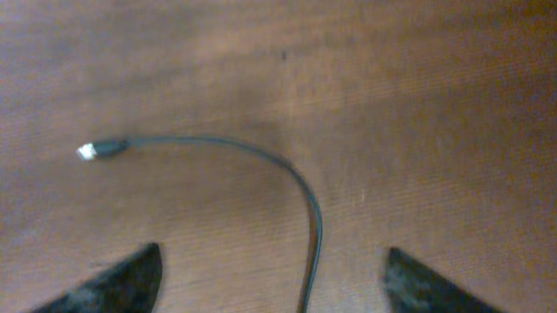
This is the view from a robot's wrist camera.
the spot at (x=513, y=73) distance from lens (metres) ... 0.20
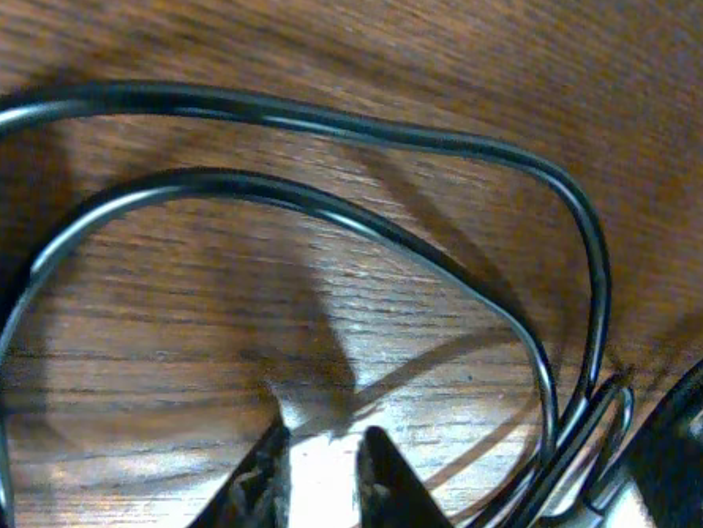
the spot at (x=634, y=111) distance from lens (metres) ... 0.09
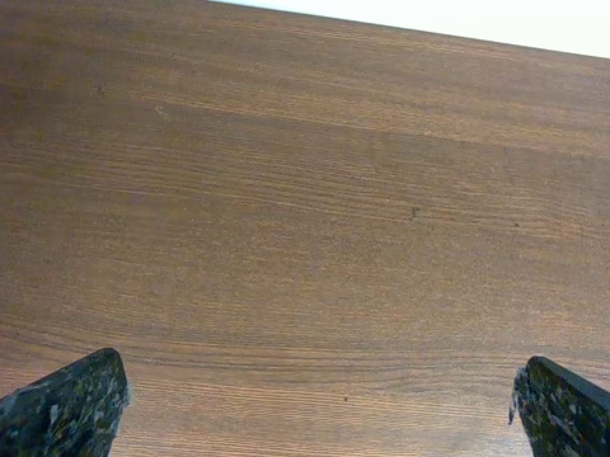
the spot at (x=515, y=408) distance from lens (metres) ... 0.39
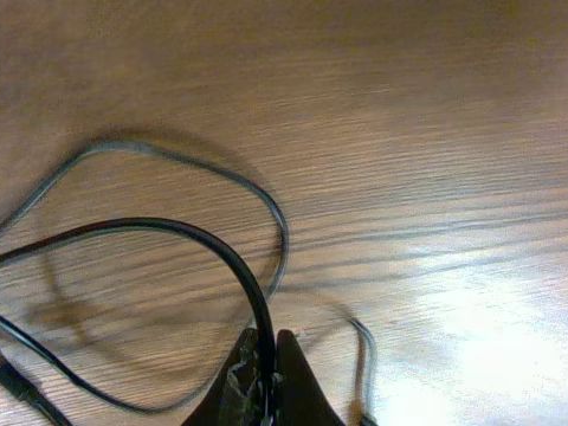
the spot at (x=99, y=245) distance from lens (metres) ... 0.16
